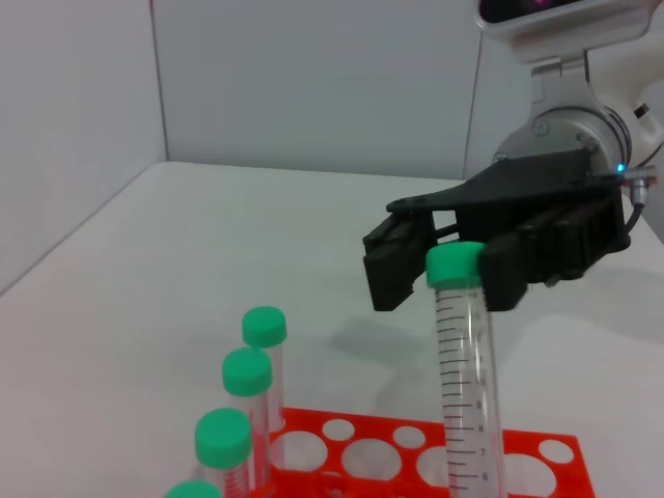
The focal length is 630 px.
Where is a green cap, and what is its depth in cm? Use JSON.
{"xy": [224, 427], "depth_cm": 23.1}
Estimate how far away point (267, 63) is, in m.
0.73
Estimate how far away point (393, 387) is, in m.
0.43
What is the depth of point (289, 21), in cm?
70.7
